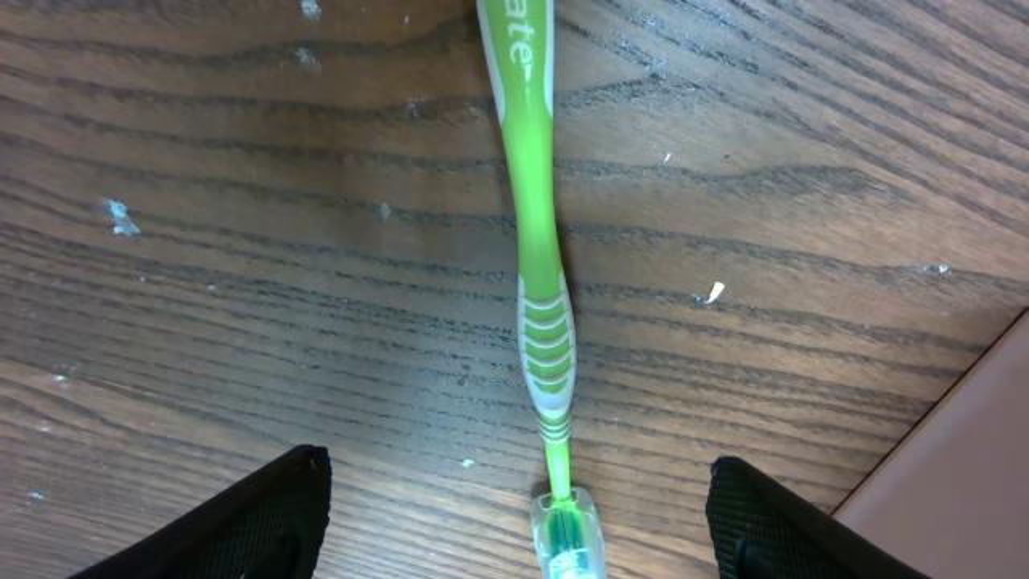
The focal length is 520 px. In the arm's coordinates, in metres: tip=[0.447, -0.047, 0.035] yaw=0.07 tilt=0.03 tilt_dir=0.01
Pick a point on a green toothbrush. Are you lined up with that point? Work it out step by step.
Green toothbrush: at (552, 364)
Spot straight below the gripper: (509, 349)
Error right in the picture: about 0.011 m
Error up in the picture: about -0.001 m
Picture right, in the arm's axes = (cos(yaw), sin(yaw)) = (cos(0.07), sin(0.07)) = (0.998, 0.070)
Picture up, in the arm's axes = (-sin(yaw), cos(yaw)) = (-0.070, 0.998)
Move = error right * picture right + error up * picture up = 0.011 * (0.998, 0.070) + (-0.001) * (-0.070, 0.998) = (0.011, 0.000) m
New position = tip + move = (0.447, -0.047) + (0.011, 0.000) = (0.458, -0.047) m
Length of the move = sqrt(0.011^2 + 0.000^2) = 0.011 m
Lined up (within 0.02 m)? 0.011 < 0.02, so yes
